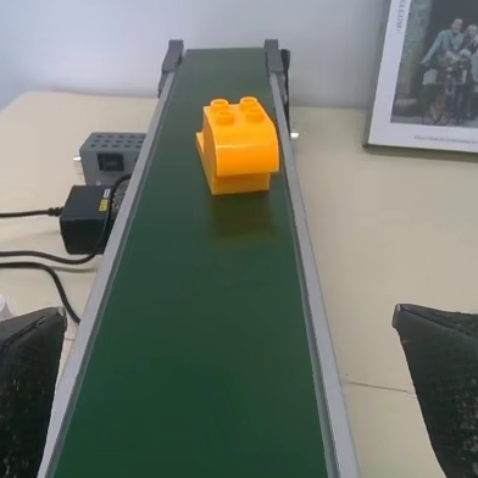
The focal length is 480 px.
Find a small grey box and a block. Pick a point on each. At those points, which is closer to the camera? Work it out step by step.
Small grey box: at (106, 149), depth ≈ 43.0 cm
Block: at (238, 144), depth ≈ 25.8 cm
Comparison: 25.8 < 43.0
Closer to the camera: block
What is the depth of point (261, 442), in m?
0.153
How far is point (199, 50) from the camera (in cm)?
55.6
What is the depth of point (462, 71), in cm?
44.6
